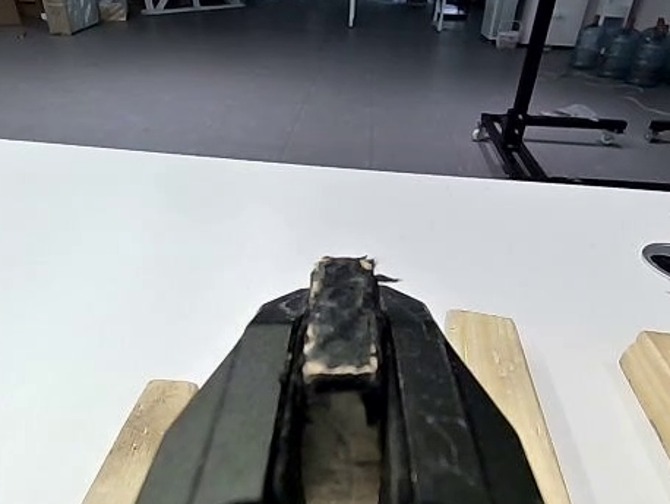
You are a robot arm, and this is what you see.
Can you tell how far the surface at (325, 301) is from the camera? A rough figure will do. 8 centimetres
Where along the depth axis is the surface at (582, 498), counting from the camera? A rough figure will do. 18 centimetres
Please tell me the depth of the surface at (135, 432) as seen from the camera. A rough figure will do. 19 centimetres
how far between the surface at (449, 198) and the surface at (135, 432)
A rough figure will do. 30 centimetres
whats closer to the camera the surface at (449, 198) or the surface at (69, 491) the surface at (69, 491)
